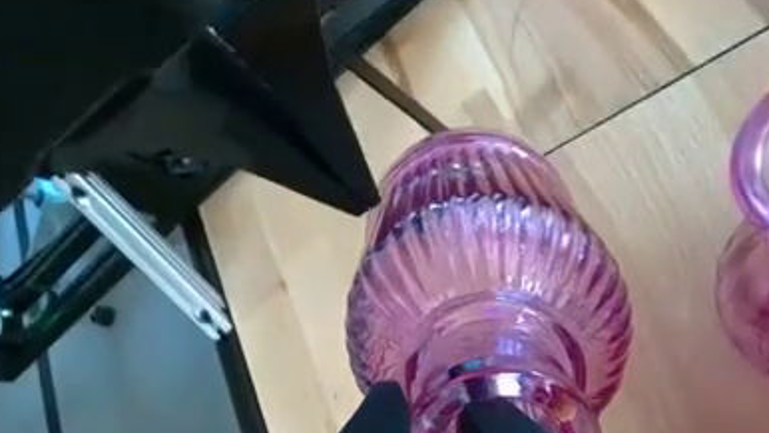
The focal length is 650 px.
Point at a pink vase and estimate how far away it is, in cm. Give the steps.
Position in the image: (487, 298)
Edges: (362, 384), (602, 247)
Apparent span = √((602 − 362)² + (384 − 247)²) = 276 px
Physical span ≈ 5.5 cm
Distance from the camera = focal length × physical span / apparent span = 650 × 5.5 / 276 = 13.0 cm
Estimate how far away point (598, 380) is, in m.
0.125
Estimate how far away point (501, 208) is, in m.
0.125
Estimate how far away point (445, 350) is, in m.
0.113
